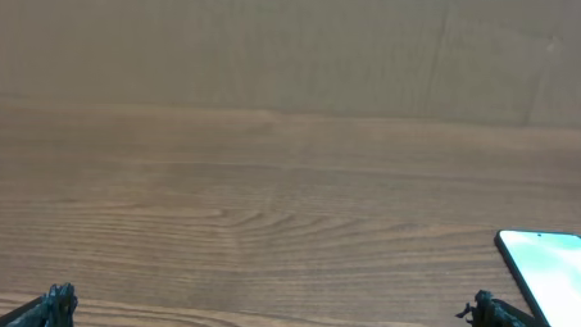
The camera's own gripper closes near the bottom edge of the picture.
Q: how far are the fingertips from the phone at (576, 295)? 31.4 centimeters.
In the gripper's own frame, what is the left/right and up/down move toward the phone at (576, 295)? 22.3 centimeters right, then 14.8 centimeters down.
